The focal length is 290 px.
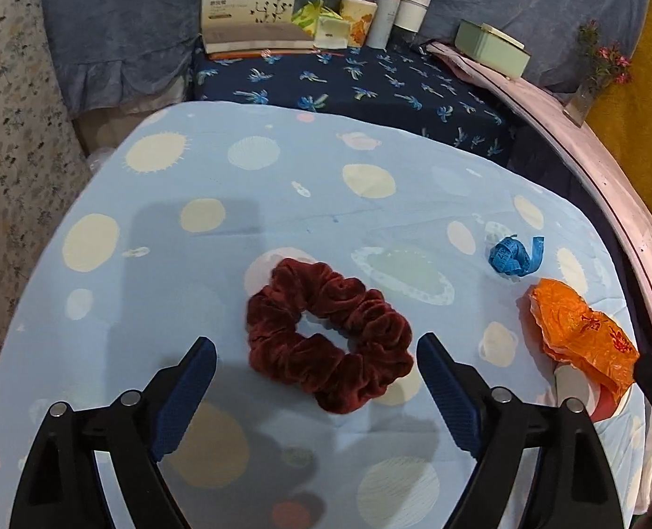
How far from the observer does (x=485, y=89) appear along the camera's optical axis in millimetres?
553

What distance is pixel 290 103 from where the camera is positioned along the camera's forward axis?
334mm

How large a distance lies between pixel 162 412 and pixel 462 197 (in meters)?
0.271

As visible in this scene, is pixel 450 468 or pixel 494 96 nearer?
pixel 450 468

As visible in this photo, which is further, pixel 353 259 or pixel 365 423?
pixel 353 259

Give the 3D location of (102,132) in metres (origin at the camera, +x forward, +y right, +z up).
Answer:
(0.537, -0.598, 0.351)

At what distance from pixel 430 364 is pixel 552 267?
0.232m

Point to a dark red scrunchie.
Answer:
(330,333)

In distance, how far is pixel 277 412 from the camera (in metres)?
0.129

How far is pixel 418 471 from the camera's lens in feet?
0.394

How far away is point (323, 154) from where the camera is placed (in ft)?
0.794

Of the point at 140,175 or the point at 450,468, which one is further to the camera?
the point at 140,175

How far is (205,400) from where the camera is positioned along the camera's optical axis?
0.411 ft

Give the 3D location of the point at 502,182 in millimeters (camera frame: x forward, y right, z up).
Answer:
(283, 208, 95)

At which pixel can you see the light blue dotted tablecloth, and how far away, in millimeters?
(220,244), 177 millimeters

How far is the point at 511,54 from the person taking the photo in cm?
49.3

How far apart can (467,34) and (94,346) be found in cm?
95.0

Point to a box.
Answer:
(248,5)

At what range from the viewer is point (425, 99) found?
1.461 feet

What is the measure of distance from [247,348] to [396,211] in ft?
0.482
